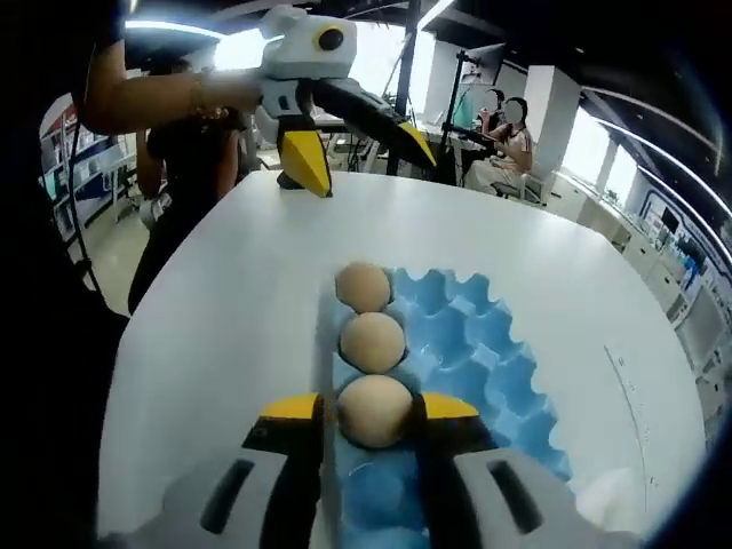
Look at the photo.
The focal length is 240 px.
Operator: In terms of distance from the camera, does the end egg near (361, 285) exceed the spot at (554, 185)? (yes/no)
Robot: No
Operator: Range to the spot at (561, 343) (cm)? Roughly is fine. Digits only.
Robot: 20
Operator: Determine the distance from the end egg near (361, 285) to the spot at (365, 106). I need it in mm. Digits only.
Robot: 151
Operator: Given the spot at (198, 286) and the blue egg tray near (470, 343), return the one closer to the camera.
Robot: blue egg tray near (470, 343)
